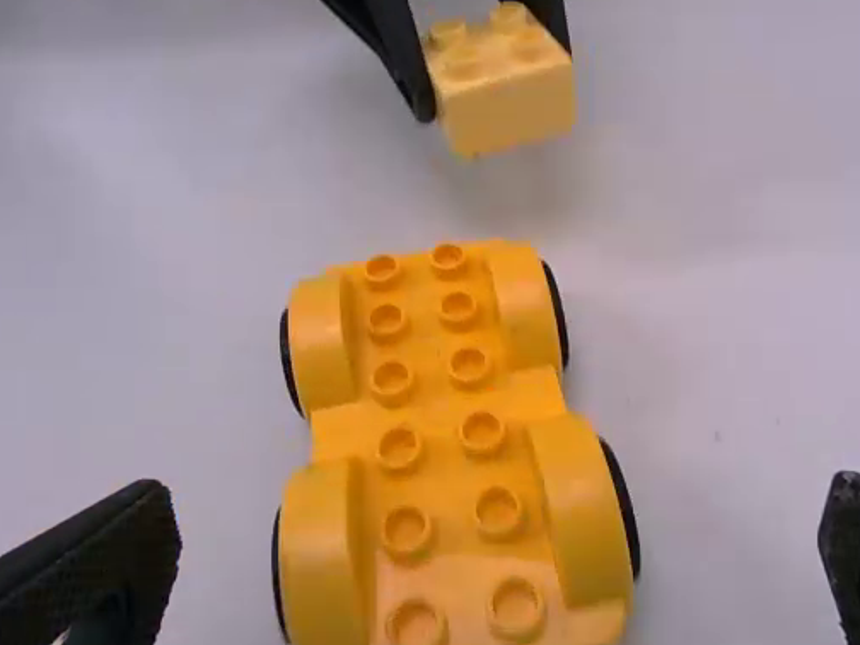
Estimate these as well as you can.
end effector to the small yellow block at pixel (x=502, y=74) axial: 0.089 m
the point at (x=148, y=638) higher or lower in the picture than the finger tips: lower
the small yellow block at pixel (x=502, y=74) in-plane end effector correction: 0.001 m to the right, then 0.046 m up
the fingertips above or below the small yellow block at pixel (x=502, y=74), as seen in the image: below
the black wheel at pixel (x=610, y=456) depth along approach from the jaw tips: 0.028 m
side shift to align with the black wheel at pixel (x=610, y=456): 0.022 m to the right
